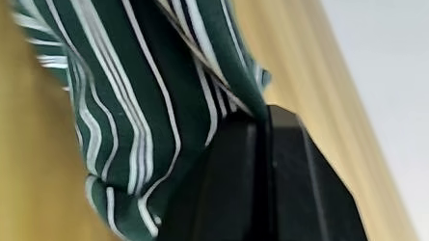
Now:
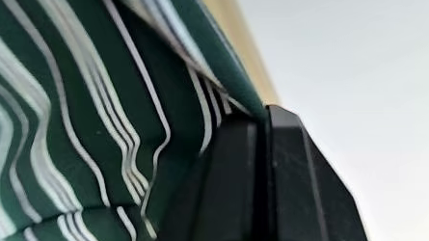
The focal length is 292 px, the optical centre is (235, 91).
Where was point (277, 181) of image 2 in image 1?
on the gripper
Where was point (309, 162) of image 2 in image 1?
on the gripper
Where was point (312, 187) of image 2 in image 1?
on the gripper
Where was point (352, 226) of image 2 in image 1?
on the gripper
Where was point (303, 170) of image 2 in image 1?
on the gripper
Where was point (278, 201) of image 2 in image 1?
on the gripper
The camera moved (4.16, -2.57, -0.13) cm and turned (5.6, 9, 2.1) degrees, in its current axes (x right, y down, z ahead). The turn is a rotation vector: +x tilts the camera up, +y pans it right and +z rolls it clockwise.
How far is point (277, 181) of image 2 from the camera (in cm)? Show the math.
In image 1: it moves with the camera, so can't triangulate
Estimated depth ~ 6.1 cm
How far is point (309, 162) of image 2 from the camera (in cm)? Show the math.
In image 1: it moves with the camera, so can't triangulate
Estimated depth ~ 6.5 cm
